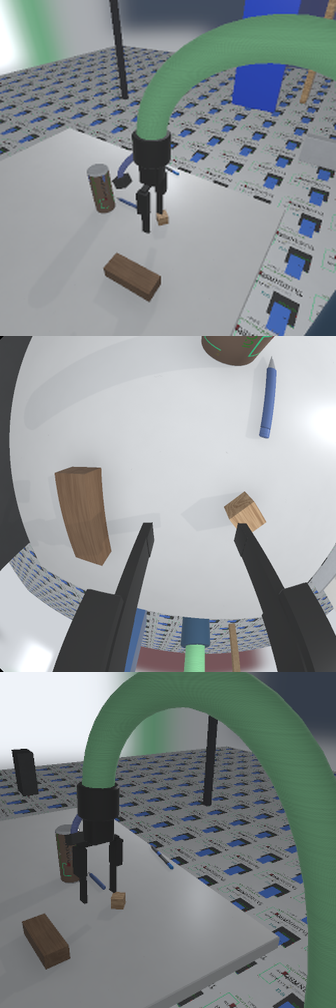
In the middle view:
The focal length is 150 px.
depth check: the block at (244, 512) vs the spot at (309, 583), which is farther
the spot at (309, 583)
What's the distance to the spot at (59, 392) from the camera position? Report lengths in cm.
11.6 cm
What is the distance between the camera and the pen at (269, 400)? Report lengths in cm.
8.8 cm
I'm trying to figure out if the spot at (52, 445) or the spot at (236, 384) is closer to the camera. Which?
the spot at (236, 384)
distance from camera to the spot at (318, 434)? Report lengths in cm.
9.2 cm
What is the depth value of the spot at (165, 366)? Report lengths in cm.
9.8 cm
